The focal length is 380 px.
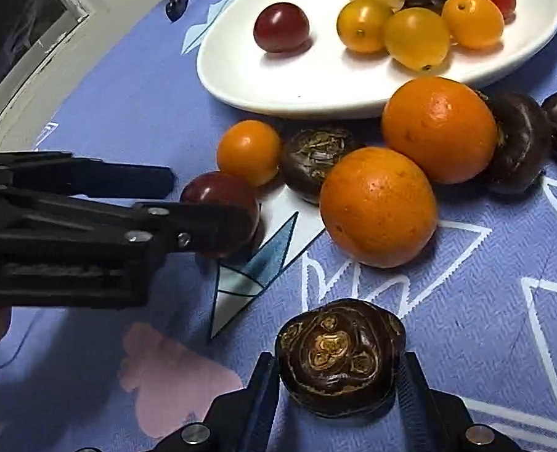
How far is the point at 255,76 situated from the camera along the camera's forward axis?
0.251 m

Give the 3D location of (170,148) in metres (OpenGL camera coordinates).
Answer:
(-0.080, 0.057, -0.266)

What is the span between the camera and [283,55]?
25.5 cm

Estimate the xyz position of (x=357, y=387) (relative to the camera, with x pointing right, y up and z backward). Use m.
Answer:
(0.022, -0.046, -0.101)

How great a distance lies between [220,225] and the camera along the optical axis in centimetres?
14.7

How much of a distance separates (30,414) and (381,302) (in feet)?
0.805

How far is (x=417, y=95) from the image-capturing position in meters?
0.122

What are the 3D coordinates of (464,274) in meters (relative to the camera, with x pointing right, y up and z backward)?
(0.071, -0.018, -0.132)

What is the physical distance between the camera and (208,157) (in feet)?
0.783

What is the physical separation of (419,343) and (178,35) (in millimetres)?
436

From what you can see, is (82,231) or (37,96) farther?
(37,96)

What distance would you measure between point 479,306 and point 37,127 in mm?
1381

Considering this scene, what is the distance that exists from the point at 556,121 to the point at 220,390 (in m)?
0.188

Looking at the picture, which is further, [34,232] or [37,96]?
[37,96]

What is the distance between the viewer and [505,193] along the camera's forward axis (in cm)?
13.0

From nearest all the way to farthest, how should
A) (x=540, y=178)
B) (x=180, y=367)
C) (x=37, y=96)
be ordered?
1. (x=540, y=178)
2. (x=180, y=367)
3. (x=37, y=96)

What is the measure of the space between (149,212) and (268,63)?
18.1 centimetres

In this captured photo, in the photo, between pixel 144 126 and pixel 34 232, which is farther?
pixel 144 126

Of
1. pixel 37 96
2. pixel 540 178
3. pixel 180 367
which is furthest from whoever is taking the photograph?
pixel 37 96

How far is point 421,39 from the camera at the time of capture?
0.550 feet

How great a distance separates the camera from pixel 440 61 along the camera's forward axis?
0.177 meters

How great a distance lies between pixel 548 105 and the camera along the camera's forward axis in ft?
0.439

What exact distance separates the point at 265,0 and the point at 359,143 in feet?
0.687
